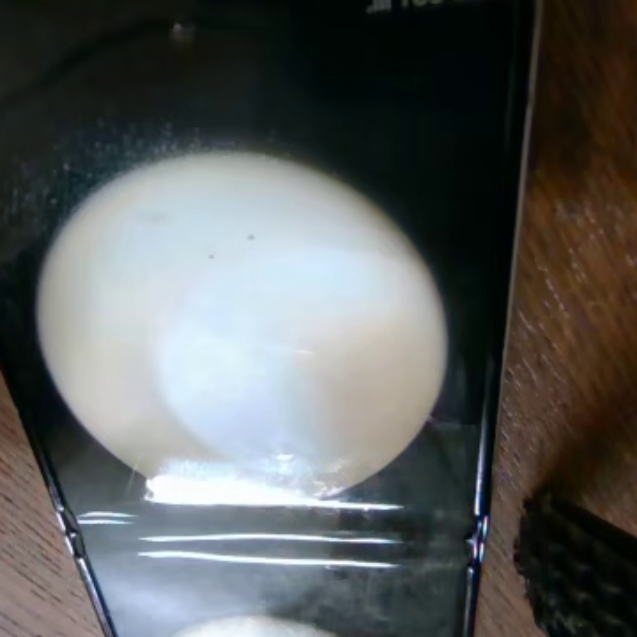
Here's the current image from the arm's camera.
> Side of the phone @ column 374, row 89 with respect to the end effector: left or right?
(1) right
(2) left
1
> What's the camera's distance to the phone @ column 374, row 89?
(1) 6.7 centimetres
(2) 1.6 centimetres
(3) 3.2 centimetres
1
